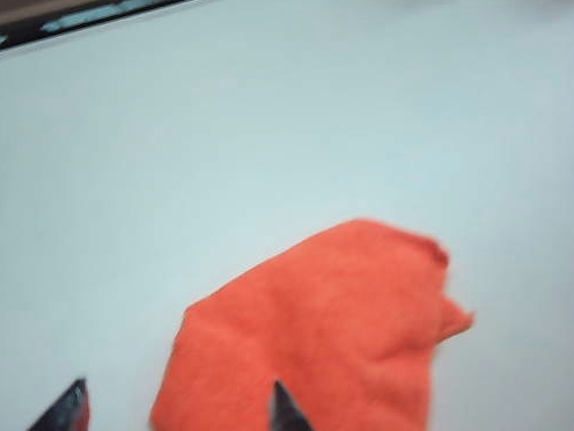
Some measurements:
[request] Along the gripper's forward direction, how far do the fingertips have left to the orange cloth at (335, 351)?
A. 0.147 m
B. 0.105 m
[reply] A
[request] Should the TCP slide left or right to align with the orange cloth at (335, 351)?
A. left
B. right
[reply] B
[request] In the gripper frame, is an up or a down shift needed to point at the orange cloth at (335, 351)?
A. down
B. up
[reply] A
